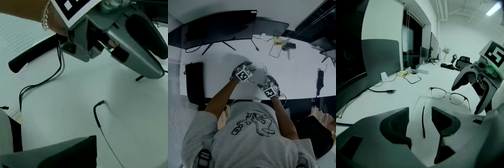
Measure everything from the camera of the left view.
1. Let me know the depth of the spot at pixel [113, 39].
~129 mm.
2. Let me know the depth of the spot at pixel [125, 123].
~163 mm.
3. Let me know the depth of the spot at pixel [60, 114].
~241 mm.
